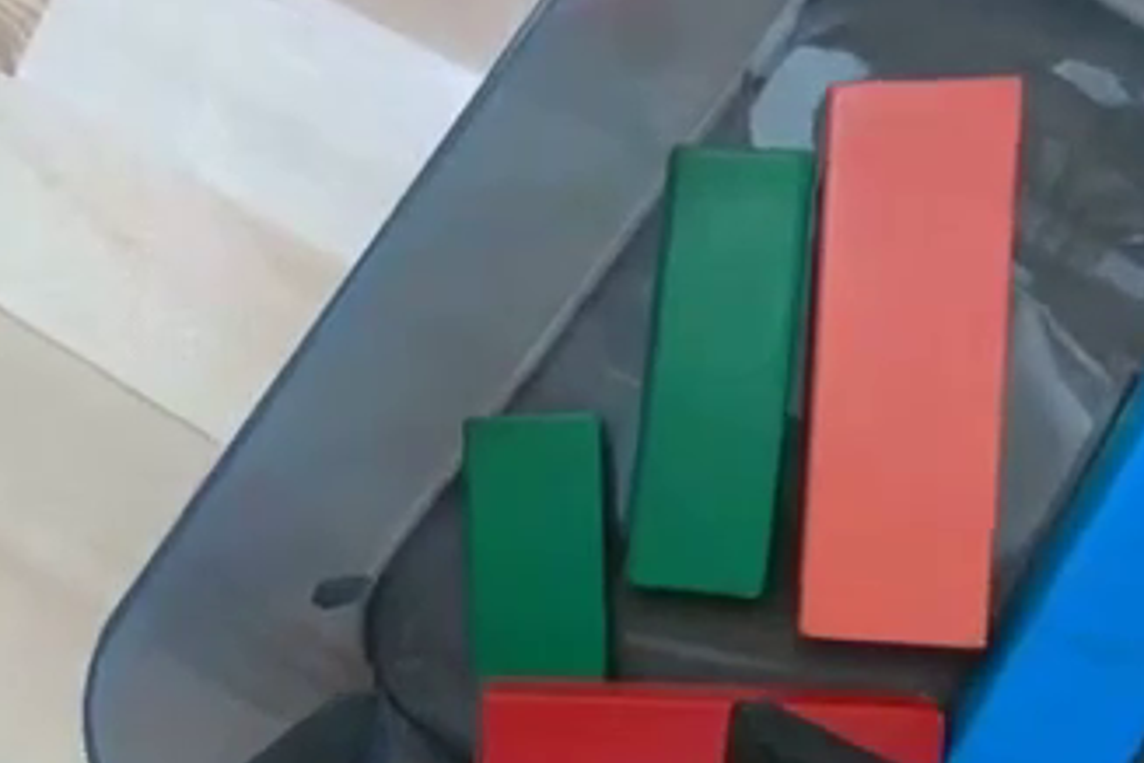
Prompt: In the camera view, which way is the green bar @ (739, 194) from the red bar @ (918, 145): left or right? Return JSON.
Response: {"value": "left"}

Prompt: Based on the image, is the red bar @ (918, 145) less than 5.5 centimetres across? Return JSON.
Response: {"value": true}

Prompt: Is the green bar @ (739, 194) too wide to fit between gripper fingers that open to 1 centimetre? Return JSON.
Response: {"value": true}

